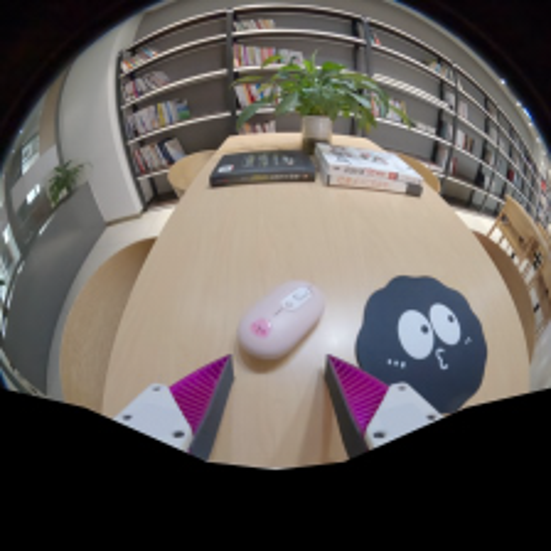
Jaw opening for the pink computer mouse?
5.1 centimetres
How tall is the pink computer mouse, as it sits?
3.7 centimetres
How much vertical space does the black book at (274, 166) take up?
3.1 centimetres
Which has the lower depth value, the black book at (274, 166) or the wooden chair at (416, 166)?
the black book
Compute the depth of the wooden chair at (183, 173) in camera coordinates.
73.4 centimetres
